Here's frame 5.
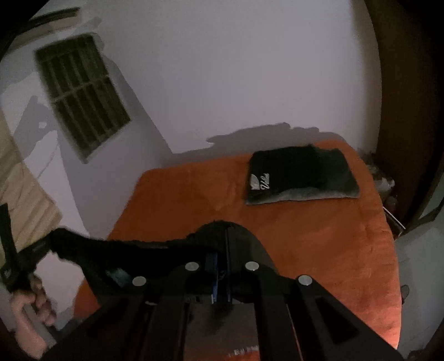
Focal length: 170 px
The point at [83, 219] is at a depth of 0.805 m.
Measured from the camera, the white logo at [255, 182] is 0.692 m away.
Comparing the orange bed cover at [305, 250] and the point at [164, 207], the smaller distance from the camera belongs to the orange bed cover at [305, 250].
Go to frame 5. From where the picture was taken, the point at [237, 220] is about 0.655 m away.
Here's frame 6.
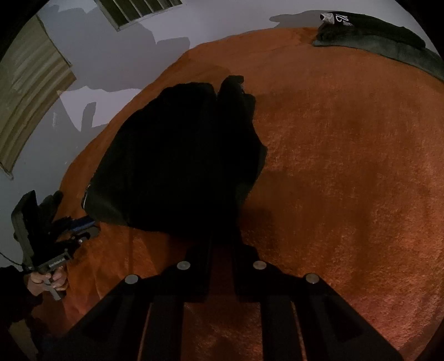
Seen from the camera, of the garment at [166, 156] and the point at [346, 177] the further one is the garment at [166, 156].
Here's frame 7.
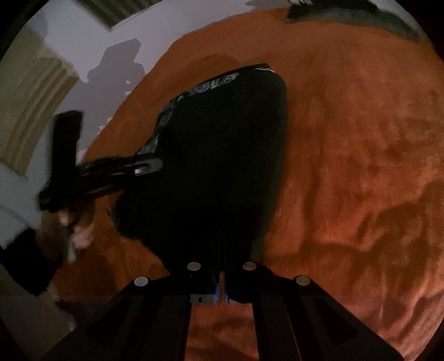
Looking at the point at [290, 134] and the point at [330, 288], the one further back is the point at [290, 134].
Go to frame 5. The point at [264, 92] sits 0.809 m from the camera.
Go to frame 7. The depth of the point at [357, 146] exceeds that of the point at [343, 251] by 0.021 m.
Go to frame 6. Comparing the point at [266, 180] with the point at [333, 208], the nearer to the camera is the point at [333, 208].
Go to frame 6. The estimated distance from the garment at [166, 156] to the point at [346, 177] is 0.168 m.
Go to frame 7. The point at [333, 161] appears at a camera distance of 0.147 m.
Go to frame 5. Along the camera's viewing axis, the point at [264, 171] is 0.688 m out.
